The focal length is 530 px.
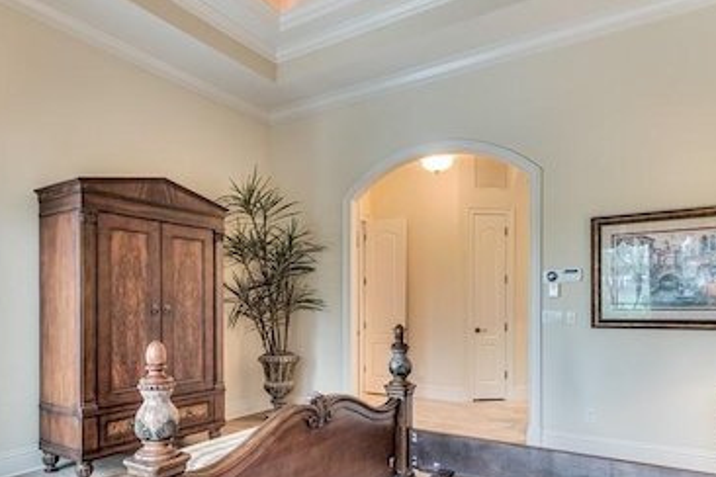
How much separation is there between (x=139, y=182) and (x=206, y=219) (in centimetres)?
68

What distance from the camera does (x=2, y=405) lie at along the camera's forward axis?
10.9 ft

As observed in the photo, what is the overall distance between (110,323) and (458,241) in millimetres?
4535

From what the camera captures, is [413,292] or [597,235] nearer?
[597,235]

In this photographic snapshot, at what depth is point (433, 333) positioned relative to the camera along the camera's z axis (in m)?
6.88

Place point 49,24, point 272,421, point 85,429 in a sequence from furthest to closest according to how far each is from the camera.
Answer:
point 49,24
point 85,429
point 272,421

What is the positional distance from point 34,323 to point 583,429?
4.24 metres

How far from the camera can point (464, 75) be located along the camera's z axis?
16.5 feet

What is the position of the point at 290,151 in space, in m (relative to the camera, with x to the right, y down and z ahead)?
(-0.77, -0.92, 6.00)

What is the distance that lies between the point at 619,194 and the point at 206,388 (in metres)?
3.58

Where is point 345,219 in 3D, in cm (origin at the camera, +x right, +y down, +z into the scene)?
(-15, -16, 552)

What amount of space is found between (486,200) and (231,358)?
3.79 meters

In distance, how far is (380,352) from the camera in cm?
713

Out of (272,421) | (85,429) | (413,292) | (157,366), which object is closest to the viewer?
(157,366)

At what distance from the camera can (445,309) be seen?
6865mm

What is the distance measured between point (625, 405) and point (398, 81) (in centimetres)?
347

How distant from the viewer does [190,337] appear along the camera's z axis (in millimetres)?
4050

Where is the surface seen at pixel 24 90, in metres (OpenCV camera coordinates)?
(-2.37, -1.02, 3.75)

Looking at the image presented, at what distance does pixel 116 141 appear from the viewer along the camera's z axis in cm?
437

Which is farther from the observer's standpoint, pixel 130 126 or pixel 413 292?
pixel 413 292

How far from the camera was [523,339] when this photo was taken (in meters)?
6.82

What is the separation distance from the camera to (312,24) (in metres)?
5.01

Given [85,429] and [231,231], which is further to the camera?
[231,231]
